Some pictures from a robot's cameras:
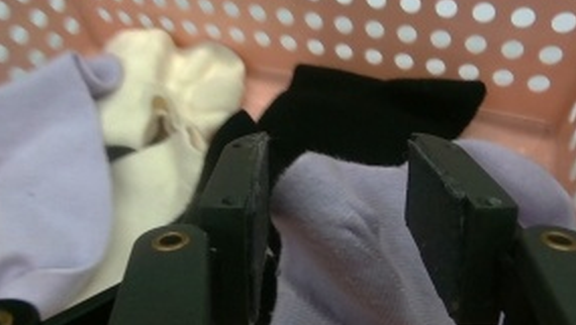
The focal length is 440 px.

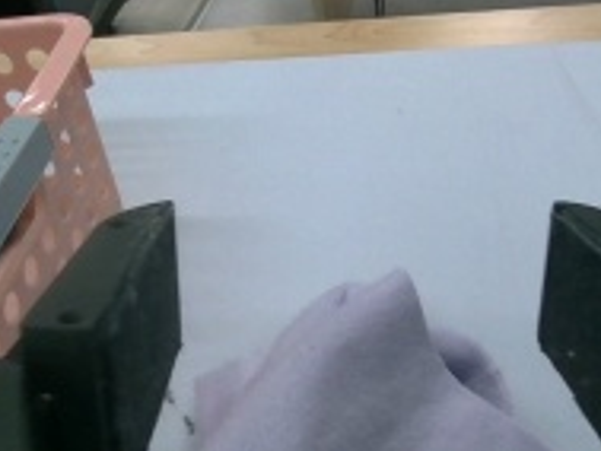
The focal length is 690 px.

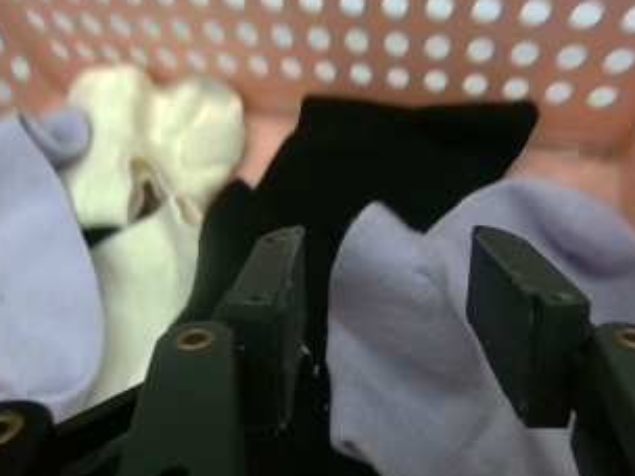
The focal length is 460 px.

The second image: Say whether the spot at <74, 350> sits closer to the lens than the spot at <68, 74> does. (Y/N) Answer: Y.
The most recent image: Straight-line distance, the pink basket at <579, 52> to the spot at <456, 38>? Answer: Roughly 4.0 cm in a straight line.
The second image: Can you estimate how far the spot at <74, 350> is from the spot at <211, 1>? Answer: I'd say 219.4 cm.
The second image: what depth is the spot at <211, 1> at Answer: The spot at <211, 1> sits about 213.1 cm away.
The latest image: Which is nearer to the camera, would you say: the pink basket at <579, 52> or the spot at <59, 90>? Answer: Pretty sure it's the pink basket at <579, 52>.
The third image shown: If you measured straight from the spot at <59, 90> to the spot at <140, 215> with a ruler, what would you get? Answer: Somewhere around 10.9 cm.
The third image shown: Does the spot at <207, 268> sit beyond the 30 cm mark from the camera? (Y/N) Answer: N.
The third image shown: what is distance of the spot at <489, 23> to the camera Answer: It's roughly 14.4 cm from the lens.
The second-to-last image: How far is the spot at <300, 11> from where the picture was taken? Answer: It's 198.4 cm away.
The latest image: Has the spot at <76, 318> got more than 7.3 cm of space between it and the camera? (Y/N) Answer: Y.
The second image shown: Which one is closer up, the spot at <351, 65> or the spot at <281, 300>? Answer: The spot at <281, 300>, I think.
